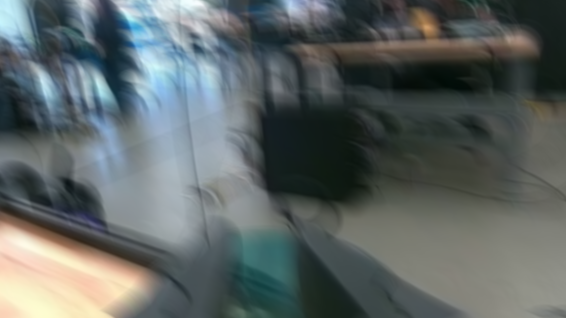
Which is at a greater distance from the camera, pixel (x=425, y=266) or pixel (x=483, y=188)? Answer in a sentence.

Pixel (x=483, y=188) is deeper.

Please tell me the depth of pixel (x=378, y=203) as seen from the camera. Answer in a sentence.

I'd say 8.5 ft.

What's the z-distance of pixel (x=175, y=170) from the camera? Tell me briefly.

Close to 10.1 ft.

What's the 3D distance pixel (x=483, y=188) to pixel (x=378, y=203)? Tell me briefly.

2.2 ft or so.

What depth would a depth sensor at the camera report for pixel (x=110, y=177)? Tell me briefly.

Estimated at 9.8 ft.

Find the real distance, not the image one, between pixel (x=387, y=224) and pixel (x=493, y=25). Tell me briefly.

~4.4 ft

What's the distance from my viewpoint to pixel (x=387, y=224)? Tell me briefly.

Around 7.8 ft.

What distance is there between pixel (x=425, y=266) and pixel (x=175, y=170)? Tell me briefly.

6.1 ft or so.

